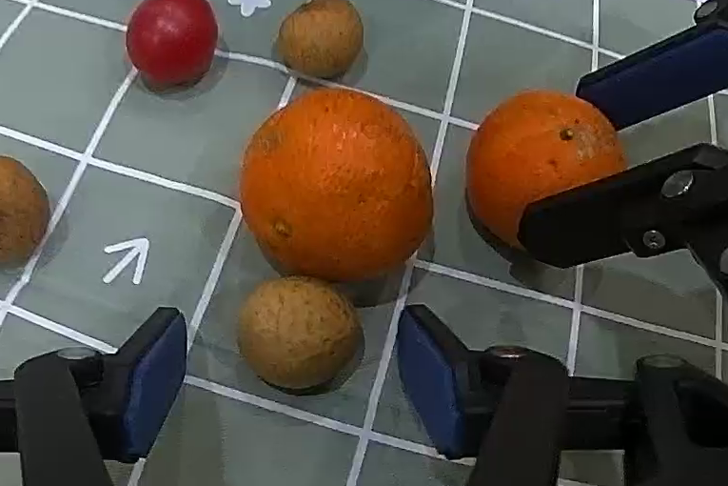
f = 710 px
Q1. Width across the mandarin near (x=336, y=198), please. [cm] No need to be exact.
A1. Maybe 4 cm.

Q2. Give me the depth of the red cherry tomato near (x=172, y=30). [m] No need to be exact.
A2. The camera is 0.20 m from the red cherry tomato near (x=172, y=30).

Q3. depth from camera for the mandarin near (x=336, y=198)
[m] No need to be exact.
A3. Looks like 0.15 m.

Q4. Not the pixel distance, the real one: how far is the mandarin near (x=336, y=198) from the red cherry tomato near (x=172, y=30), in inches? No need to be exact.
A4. Around 3 in.

